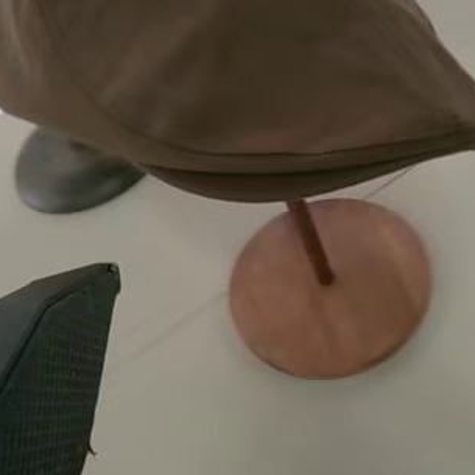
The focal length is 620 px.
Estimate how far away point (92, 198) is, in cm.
53.7
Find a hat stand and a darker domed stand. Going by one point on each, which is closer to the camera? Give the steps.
Hat stand: at (329, 292), depth ≈ 41.0 cm
Darker domed stand: at (63, 175), depth ≈ 56.3 cm
Compare the depths: 41.0 < 56.3
Closer to the camera: hat stand
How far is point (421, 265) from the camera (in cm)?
40.4
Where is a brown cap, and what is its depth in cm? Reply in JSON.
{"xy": [192, 22], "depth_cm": 20.3}
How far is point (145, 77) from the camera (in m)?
0.199
